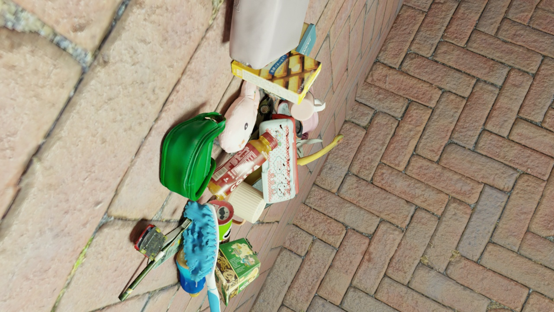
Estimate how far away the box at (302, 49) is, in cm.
89.4
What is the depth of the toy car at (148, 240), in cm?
68.0
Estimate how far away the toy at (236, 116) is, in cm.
79.9
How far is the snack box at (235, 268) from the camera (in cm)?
94.9
